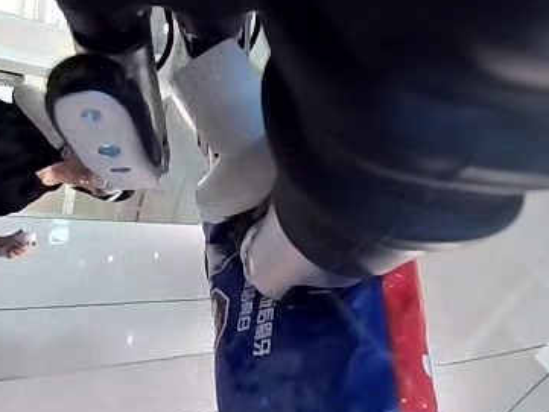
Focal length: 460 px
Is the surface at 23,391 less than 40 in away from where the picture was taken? Yes.
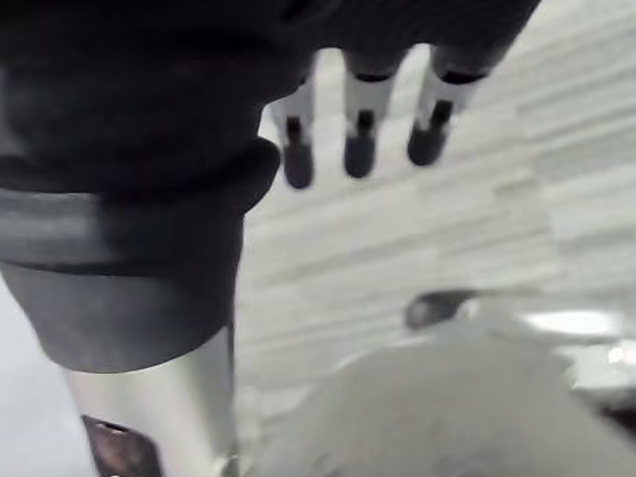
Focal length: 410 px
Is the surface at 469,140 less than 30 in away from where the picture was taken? Yes.
